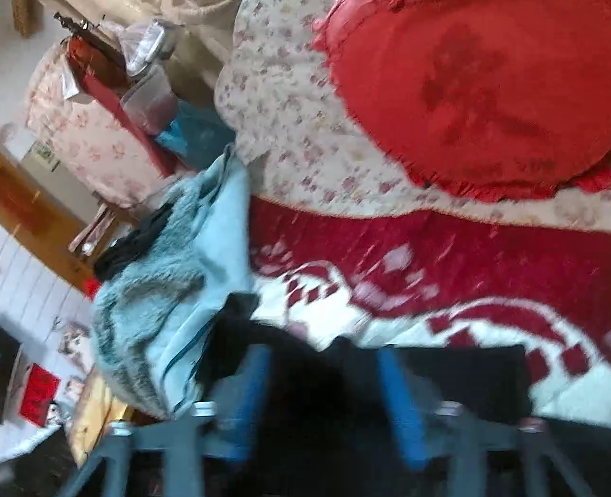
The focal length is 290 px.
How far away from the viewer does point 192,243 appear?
499 mm

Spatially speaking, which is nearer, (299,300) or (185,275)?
(299,300)

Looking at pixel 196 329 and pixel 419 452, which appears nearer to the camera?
pixel 419 452

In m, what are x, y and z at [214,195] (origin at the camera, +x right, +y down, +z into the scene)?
(-0.197, -0.117, 0.613)

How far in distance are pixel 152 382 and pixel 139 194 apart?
1.221m

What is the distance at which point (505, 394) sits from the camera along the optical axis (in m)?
0.118

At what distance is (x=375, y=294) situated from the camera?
0.264m

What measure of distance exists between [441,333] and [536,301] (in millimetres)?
80

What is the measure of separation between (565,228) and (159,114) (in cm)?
102.8

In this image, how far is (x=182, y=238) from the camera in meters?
0.490

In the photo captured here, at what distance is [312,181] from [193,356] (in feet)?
1.296

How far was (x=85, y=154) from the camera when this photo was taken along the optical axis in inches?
45.12

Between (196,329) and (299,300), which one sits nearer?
(299,300)

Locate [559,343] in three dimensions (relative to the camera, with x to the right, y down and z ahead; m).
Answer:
(0.166, 0.058, 0.130)

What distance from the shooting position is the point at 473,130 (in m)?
0.249

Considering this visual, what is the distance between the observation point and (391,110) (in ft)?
1.000

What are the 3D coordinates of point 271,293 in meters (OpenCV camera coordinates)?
(-0.050, 0.064, 0.421)

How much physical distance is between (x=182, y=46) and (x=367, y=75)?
41.68 inches

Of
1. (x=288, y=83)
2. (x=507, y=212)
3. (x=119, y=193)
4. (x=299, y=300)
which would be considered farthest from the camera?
(x=119, y=193)

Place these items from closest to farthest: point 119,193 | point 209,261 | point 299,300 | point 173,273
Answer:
point 299,300 → point 173,273 → point 209,261 → point 119,193

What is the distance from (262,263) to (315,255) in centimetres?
12.5

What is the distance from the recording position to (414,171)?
0.364 metres

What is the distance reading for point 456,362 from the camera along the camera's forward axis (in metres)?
0.156
